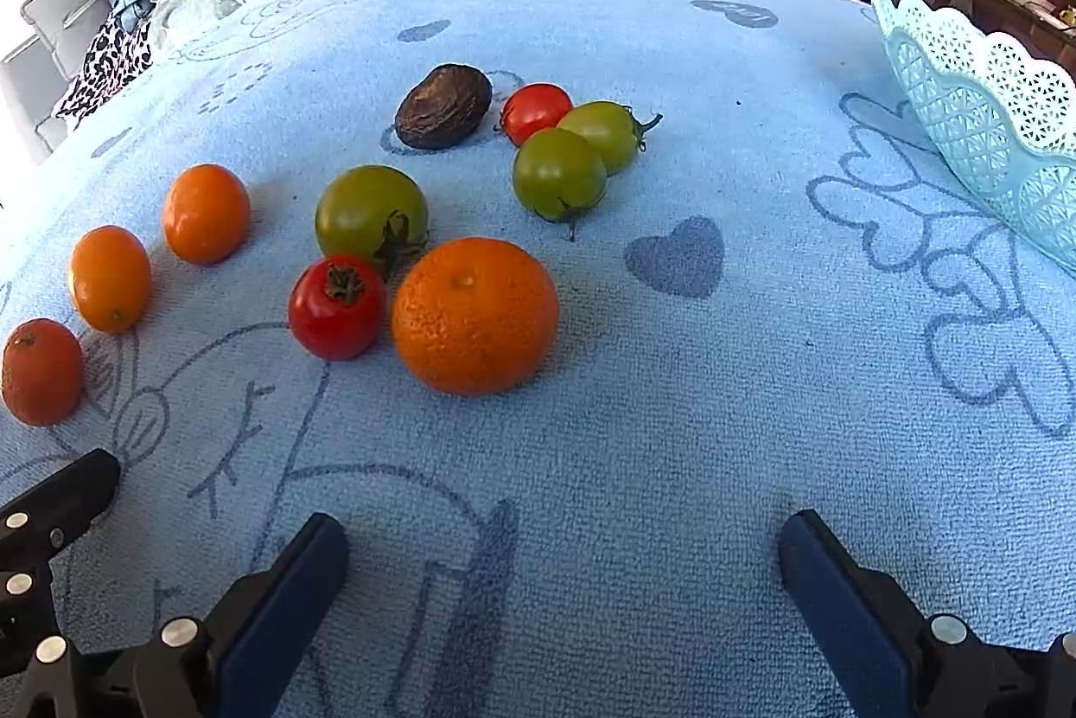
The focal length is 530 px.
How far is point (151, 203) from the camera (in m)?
0.194
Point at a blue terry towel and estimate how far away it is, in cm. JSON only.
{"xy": [649, 409], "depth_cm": 12.8}
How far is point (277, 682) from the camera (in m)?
0.071
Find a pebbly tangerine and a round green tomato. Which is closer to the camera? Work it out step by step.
Pebbly tangerine: pixel (475, 315), depth ≈ 11.2 cm
Round green tomato: pixel (371, 217), depth ≈ 13.9 cm
Comparison: 11.2 < 13.9
Closer: pebbly tangerine
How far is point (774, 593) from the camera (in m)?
0.100
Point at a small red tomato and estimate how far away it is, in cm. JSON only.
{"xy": [534, 112], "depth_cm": 18.1}
